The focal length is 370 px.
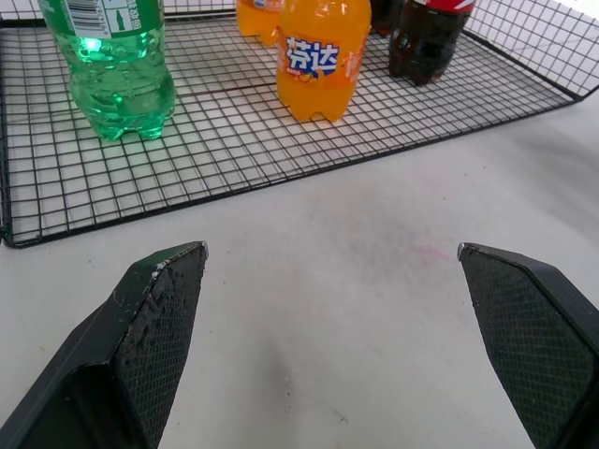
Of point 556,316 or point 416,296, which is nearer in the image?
point 556,316

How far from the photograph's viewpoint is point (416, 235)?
23.9 centimetres

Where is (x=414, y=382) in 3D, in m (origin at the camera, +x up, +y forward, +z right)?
(-0.075, 0.175, 0.055)

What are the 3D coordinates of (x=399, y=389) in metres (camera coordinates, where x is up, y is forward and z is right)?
(-0.077, 0.172, 0.047)

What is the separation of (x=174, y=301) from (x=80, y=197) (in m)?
0.178

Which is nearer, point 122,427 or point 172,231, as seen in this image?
point 122,427

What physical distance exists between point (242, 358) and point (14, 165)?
19.4 cm

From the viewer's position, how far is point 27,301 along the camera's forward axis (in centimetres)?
17.3

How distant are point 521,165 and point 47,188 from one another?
0.350 m

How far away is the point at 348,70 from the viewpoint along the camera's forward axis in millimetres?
264

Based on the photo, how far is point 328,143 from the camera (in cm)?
28.9

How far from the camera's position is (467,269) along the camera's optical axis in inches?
4.02

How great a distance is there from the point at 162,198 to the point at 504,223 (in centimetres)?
23.1

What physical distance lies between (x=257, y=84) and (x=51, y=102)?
0.539 ft

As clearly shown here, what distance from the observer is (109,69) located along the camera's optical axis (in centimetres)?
21.7

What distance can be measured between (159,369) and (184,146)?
219mm

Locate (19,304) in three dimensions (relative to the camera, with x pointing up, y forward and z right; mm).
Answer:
(-37, 171, -132)

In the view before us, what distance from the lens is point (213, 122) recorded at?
11.32 inches

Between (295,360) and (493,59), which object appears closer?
(295,360)

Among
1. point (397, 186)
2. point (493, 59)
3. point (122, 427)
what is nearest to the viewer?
point (122, 427)

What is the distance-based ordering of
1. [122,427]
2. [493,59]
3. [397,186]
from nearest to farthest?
[122,427]
[397,186]
[493,59]

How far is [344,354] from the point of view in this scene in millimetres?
180

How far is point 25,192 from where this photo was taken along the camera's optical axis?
0.217 meters
